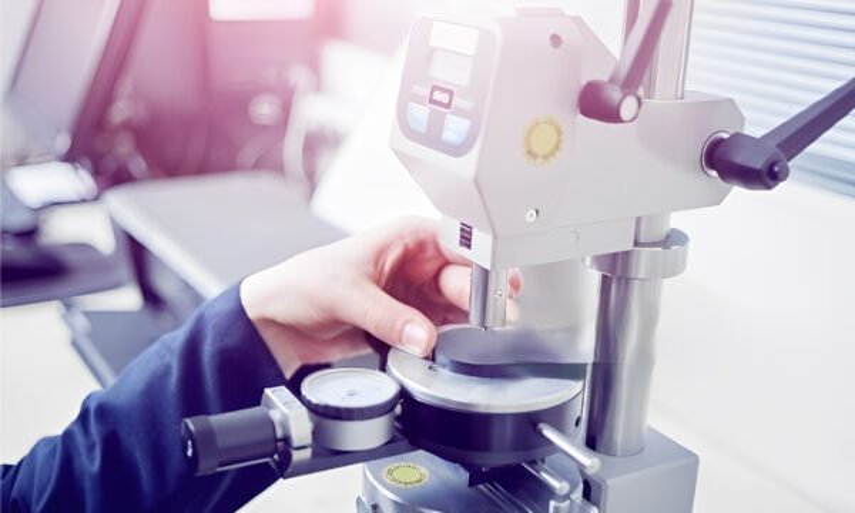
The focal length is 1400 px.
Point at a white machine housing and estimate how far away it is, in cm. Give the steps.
Pixel: (542, 140)
Edges: (399, 97), (724, 197)
Size in the image = √((724 − 399)² + (197 − 97)²) = 340 px
Actual size ≈ 16.7 cm
Depth = focal length × actual size / size in the image = 1400 × 16.7 / 340 = 68.8 cm
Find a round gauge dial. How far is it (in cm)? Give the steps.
Pixel: (349, 394)
Edges: (301, 392), (398, 395)
Size in the image = √((398 − 301)² + (395 − 392)²) = 97 px
Actual size ≈ 5.1 cm
Depth = focal length × actual size / size in the image = 1400 × 5.1 / 97 = 73.6 cm
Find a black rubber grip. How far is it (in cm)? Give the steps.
Pixel: (228, 439)
Edges: (183, 448), (275, 431)
Size in the image = √((275 − 183)² + (448 − 431)²) = 94 px
Actual size ≈ 4.6 cm
Depth = focal length × actual size / size in the image = 1400 × 4.6 / 94 = 68.5 cm
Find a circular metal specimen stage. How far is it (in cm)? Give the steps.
Pixel: (480, 412)
Edges: (402, 401), (577, 425)
Size in the image = √((577 − 402)² + (425 − 401)²) = 177 px
Actual size ≈ 9.2 cm
Depth = focal length × actual size / size in the image = 1400 × 9.2 / 177 = 72.8 cm
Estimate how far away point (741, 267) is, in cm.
104.7
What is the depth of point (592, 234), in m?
0.723
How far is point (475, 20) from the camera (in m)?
0.670
